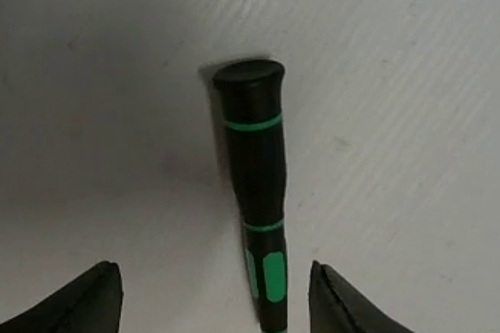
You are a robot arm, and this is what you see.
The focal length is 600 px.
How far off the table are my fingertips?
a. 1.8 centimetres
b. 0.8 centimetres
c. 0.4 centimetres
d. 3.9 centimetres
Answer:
d. 3.9 centimetres
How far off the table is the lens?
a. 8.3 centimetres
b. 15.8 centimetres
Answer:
b. 15.8 centimetres
